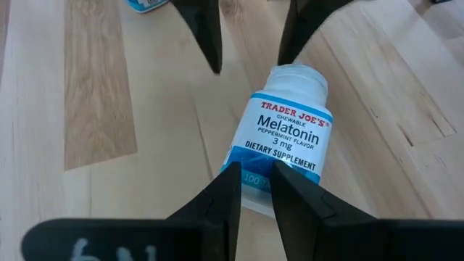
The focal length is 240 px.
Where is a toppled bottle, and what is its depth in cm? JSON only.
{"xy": [279, 141], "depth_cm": 11.7}
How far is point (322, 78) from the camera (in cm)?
14.0
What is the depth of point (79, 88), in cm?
17.4
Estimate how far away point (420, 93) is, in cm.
17.8
